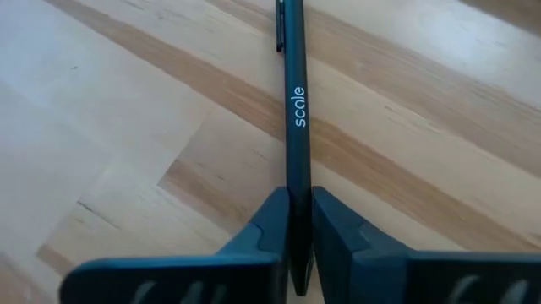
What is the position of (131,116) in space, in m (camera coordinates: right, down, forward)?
(-0.064, -0.016, 0.121)

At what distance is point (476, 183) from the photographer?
115mm

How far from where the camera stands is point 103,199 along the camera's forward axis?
0.364 feet

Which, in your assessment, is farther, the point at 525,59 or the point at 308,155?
the point at 525,59

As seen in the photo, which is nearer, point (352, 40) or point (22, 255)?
point (22, 255)

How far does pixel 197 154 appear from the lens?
4.60 inches

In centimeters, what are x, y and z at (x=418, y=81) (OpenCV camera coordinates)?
(6.7, -3.3, 12.8)

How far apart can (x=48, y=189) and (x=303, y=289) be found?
10.9 cm

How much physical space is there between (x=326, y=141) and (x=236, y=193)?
44 millimetres

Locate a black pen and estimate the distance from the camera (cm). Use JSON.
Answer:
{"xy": [296, 110], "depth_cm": 10.5}

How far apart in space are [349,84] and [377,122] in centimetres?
2.2

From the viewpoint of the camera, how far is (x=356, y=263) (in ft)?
0.182

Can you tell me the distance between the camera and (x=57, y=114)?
121 millimetres

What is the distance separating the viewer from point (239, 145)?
118 mm

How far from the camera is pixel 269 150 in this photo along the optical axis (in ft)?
0.386

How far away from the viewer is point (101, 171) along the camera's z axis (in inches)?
4.50

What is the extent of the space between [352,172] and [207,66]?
0.270 ft
